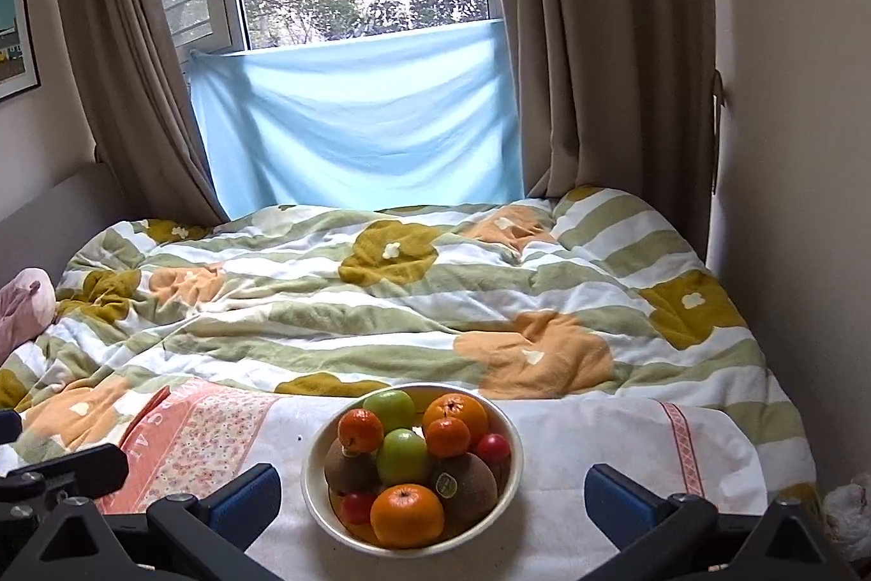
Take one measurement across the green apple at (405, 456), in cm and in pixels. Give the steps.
Real span ≈ 4.8 cm
Edge pixels: (376, 459), (429, 455)
Apparent span = √((429 - 376)² + (459 - 455)²) = 53 px
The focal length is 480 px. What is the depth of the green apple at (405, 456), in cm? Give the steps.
Distance from the camera = focal length × real span / apparent span = 480 × 4.8 / 53 = 43.5 cm
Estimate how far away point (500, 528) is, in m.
0.392
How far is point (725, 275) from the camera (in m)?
1.232
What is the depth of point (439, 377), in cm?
81.9
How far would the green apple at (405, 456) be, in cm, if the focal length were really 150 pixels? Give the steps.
Distance from the camera = focal length × real span / apparent span = 150 × 4.8 / 53 = 13.6 cm
